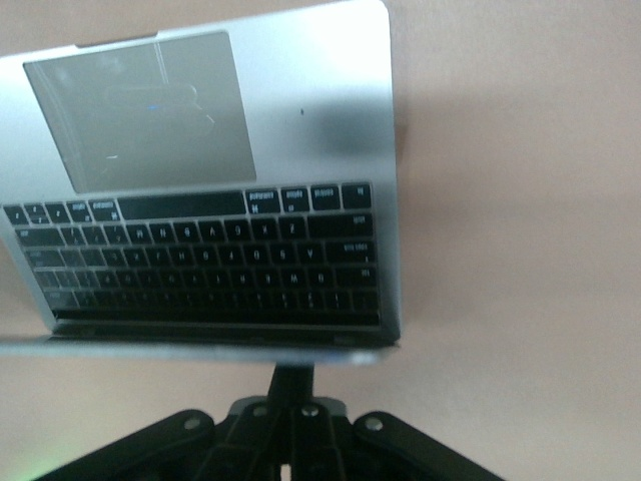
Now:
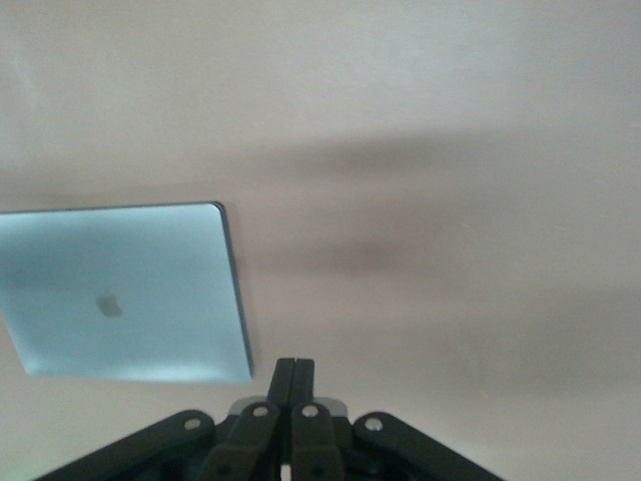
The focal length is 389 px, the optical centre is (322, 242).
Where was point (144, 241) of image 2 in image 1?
[232, 96]
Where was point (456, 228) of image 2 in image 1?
out of view
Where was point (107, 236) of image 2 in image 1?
[164, 94]
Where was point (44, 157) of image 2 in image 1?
out of view
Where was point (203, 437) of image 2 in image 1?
on the gripper
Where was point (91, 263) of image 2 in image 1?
[137, 148]
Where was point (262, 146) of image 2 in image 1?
out of view
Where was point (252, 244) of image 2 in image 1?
[438, 91]
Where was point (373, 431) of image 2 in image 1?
on the gripper
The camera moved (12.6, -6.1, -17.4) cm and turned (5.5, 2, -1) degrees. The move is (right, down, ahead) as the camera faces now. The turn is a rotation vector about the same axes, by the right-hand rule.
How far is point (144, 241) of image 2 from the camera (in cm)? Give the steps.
Same point in image 1: (232, 96)
Lens distortion: small
Corrected for the turn = (232, 96) rotated by (-5.5, -2, 1) degrees = (223, 135)
Shift in y = 135 - 241 = -106 px
Pixels from centre = 135 - 242 = -107 px
Depth = (focal length · move down - pixels from centre · move ahead) / shift = (389 · (-6.1) - (-107) · (-17.4)) / (-106) = (-2372.9 - 1861.8) / (-106) = -4234.7 / (-106) = 39.9 cm
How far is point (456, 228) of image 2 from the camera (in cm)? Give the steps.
Same point in image 1: out of view, so can't triangulate
Depth ≈ 35.3 cm
